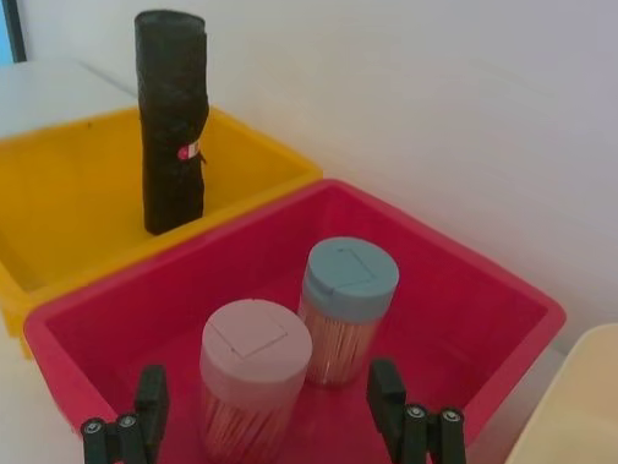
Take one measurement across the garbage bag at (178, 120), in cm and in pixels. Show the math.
Actual span ≈ 4.4 cm
Edge pixels: (141, 122), (206, 120)
Span in pixels = √((206 - 141)² + (122 - 120)²) = 65 px
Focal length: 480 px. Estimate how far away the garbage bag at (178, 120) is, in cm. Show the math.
Depth = focal length × actual span / span in pixels = 480 × 4.4 / 65 = 32.5 cm
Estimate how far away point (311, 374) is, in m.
0.284
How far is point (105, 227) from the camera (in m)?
0.383
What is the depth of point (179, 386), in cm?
28.1
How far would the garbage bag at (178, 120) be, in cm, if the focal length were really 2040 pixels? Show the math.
Depth = focal length × actual span / span in pixels = 2040 × 4.4 / 65 = 138.1 cm
